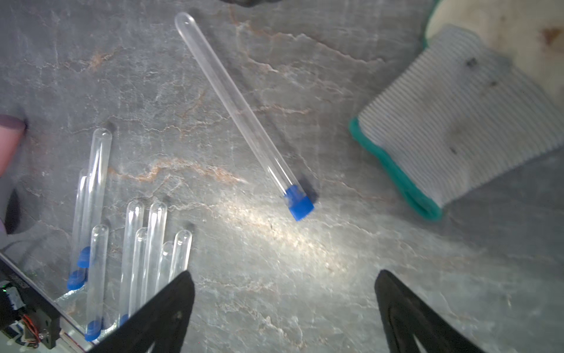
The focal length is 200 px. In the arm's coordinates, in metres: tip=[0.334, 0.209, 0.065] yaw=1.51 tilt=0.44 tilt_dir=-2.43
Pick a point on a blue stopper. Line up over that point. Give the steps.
Blue stopper: pixel (300, 206)
Spot straight below the gripper: (307, 233)
Gap right in the picture ≈ -0.003 m
Gap up in the picture ≈ 0.023 m
Picture right, in the arm's axes = (cos(yaw), sin(yaw)) = (cos(1.51), sin(1.51)) = (0.061, 0.998)
Picture up, in the arm's axes = (-sin(yaw), cos(yaw)) = (-0.998, 0.061)
Move = gap right * picture right + gap up * picture up = -0.003 * (0.061, 0.998) + 0.023 * (-0.998, 0.061) = (-0.023, -0.002) m
Goal = tip + move = (0.334, 0.209) + (-0.023, -0.002) = (0.311, 0.207) m
Length of the move = sqrt((-0.023)^2 + (-0.002)^2) = 0.023 m
Lined up before the move (within 0.02 m)? 0.023 >= 0.02, so no
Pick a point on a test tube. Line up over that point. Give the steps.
Test tube: pixel (100, 146)
Spot straight below the gripper: (307, 233)
Gap right in the picture ≈ -0.213 m
Gap up in the picture ≈ 0.056 m
Picture right, in the arm's axes = (cos(yaw), sin(yaw)) = (cos(1.51), sin(1.51)) = (0.061, 0.998)
Picture up, in the arm's axes = (-sin(yaw), cos(yaw)) = (-0.998, 0.061)
Move = gap right * picture right + gap up * picture up = -0.213 * (0.061, 0.998) + 0.056 * (-0.998, 0.061) = (-0.069, -0.209) m
Goal = tip + move = (0.334, 0.209) + (-0.069, -0.209) = (0.265, 0.000) m
Length of the move = sqrt((-0.069)^2 + (-0.209)^2) = 0.220 m
Lined up before the move (within 0.02 m)? 0.220 >= 0.02, so no
